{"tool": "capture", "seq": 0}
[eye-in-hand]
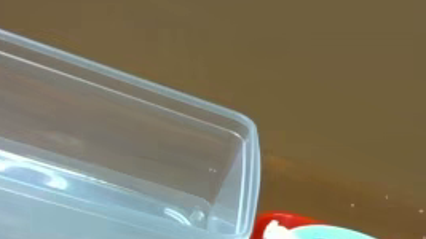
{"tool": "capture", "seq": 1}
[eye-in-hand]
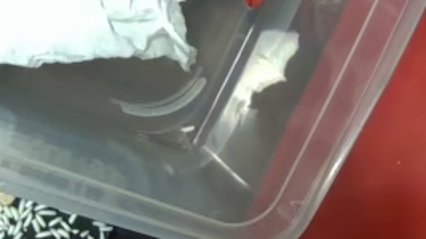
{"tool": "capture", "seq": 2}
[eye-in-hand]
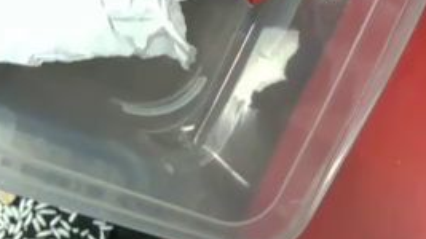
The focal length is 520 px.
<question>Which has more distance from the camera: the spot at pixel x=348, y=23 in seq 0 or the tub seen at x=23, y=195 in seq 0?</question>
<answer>spot at pixel x=348, y=23 in seq 0</answer>
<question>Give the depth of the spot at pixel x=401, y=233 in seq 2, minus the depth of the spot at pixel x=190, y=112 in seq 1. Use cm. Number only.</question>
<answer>4.9</answer>
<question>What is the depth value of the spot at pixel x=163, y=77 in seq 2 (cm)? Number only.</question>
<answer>23.4</answer>
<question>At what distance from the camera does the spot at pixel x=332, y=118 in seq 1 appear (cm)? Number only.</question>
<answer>15.8</answer>
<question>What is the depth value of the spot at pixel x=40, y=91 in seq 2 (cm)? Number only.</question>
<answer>22.2</answer>
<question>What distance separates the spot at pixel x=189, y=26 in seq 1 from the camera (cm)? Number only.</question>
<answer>23.4</answer>
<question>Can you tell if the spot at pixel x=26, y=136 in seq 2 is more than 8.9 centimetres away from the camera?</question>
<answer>Yep.</answer>
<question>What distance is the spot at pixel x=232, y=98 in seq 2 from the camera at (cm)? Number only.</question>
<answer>24.3</answer>
